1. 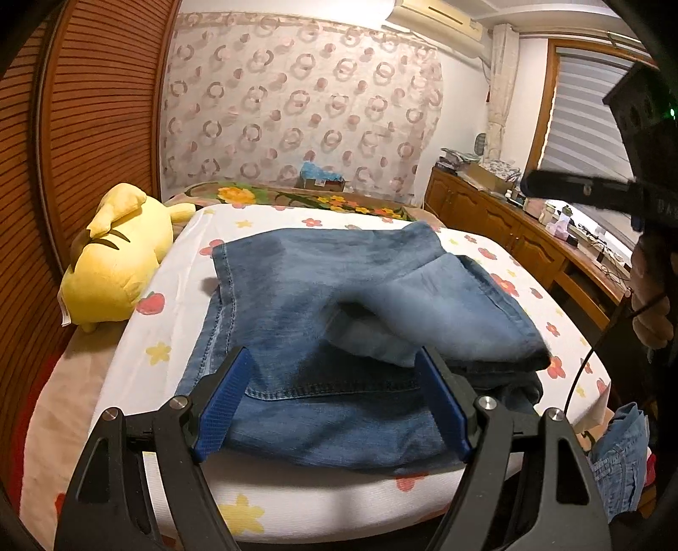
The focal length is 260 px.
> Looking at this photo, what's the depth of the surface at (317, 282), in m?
The depth is 0.2 m.
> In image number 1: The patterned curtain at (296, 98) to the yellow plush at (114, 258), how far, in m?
Looks like 1.8 m.
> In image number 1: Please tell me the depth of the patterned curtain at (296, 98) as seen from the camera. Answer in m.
It's about 1.6 m away.
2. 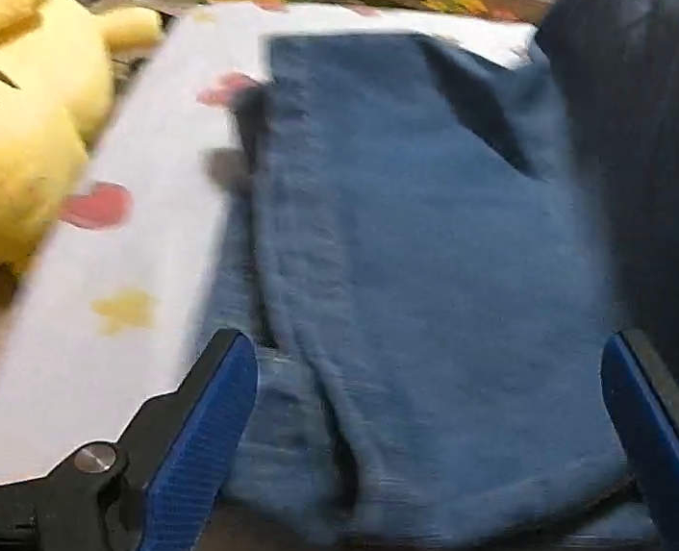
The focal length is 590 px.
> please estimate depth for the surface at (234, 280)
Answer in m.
It's 0.2 m away.
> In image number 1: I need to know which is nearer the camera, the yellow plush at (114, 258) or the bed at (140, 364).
Pretty sure it's the bed.
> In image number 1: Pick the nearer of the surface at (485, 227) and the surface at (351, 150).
It looks like the surface at (485, 227) is nearer.
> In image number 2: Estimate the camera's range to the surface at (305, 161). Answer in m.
Around 0.2 m.
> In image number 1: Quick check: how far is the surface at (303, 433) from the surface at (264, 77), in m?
Roughly 2.1 m.
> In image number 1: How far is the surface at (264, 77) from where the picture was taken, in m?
Close to 1.4 m.
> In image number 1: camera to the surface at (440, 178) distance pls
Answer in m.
About 2.0 m.
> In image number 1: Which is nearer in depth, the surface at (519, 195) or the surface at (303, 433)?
The surface at (303, 433) is nearer the lens.
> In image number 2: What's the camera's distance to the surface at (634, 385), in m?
I'd say 0.1 m.
